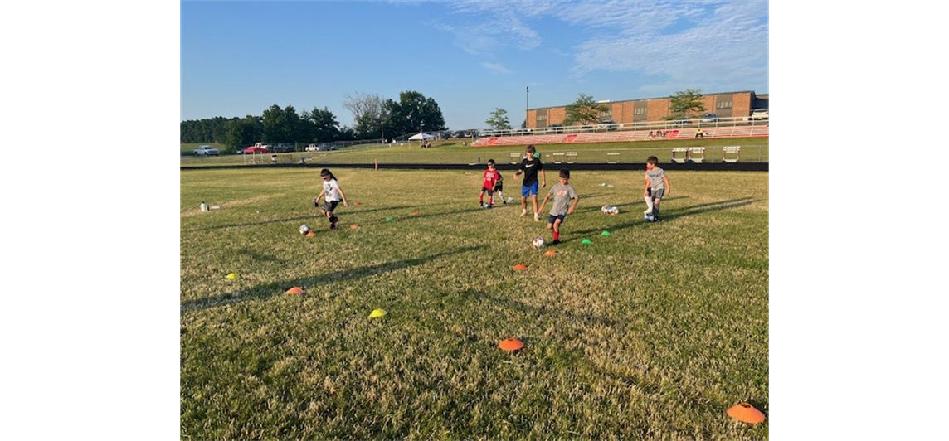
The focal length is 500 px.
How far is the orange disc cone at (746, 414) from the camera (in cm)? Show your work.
Endpoints: (728, 408), (766, 419)
Real span ≈ 25.8 cm
Apparent span = √((766 - 728)² + (419 - 408)²) = 40 px
Depth = focal length × real span / apparent span = 500 × 25.8 / 40 = 322.5 cm
